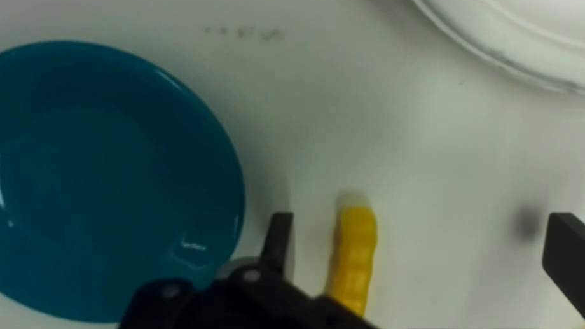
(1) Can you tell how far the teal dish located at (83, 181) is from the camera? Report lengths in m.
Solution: 0.161 m
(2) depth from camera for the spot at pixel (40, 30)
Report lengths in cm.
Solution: 15.2 cm
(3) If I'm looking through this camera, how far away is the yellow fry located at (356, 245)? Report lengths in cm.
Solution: 16.0 cm
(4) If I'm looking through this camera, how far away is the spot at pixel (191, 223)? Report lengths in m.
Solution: 0.164 m
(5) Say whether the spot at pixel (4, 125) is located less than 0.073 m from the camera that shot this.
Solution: no
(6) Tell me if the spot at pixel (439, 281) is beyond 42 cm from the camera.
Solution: no
